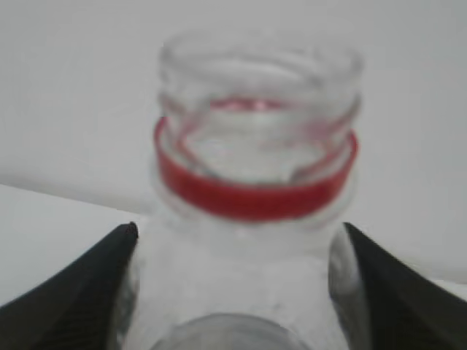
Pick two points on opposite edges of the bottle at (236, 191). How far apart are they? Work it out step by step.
Physical span ~ 19.0 cm
Edges: (155, 187), (349, 198)
Span in the image = sqrt((349 - 155)**2 + (198 - 187)**2) = 194 px
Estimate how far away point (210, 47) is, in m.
0.277
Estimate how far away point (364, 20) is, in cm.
24.2
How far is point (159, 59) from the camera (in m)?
0.294
